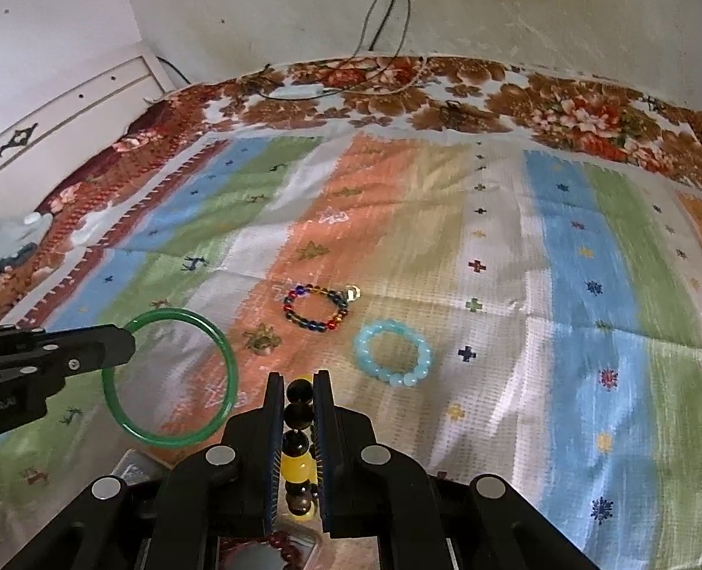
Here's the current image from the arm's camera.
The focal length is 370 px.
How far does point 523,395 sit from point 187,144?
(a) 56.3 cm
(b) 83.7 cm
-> (b)
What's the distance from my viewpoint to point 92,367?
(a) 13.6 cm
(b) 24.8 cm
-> (a)
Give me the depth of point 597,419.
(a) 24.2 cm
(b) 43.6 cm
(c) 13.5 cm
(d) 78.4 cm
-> (a)
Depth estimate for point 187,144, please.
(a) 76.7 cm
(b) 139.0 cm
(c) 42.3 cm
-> (a)
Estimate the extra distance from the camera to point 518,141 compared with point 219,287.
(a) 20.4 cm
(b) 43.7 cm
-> (a)
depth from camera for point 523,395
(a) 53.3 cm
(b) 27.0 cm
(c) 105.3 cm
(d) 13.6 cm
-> (b)
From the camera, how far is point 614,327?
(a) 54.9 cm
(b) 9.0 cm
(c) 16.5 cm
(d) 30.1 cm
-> (d)
